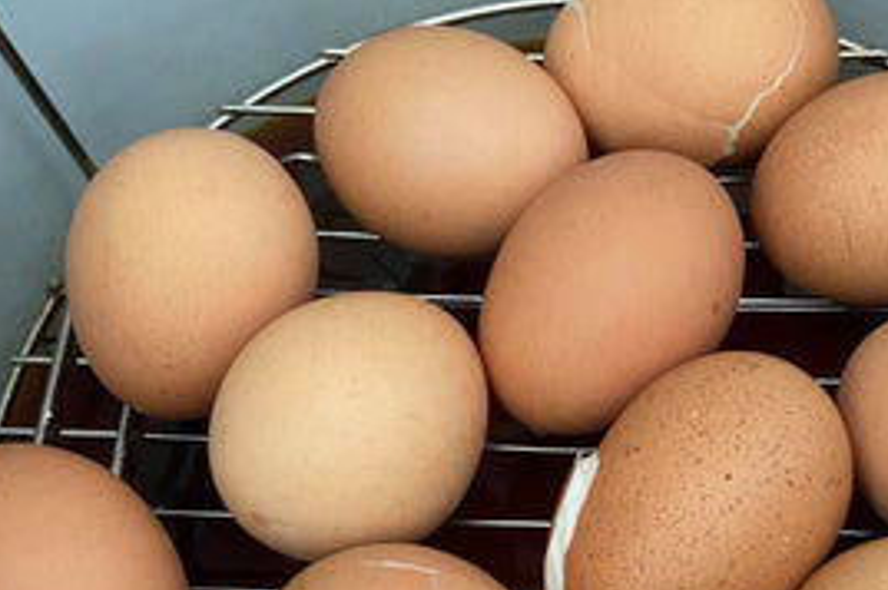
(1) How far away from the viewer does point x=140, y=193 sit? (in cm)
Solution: 31.8
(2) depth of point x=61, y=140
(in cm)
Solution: 36.7
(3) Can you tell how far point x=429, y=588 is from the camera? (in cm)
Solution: 29.2
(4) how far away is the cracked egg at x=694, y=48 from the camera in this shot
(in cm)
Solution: 33.5
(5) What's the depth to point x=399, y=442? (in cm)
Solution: 30.7
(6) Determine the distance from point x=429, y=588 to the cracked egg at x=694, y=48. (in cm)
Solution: 11.1
